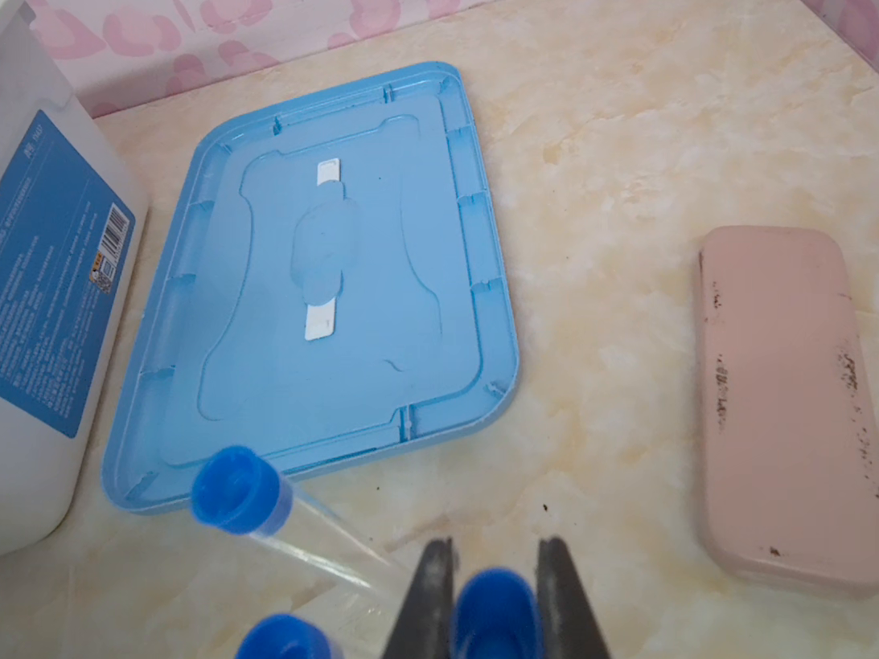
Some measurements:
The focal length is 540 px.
Hooking the pink case at (793, 406) and towing it rightward across the picture would take it which way, toward the centre or away from the centre?

Away from the centre

Is the pink case at (793, 406) most distant from the left or right edge of the photo?

Left

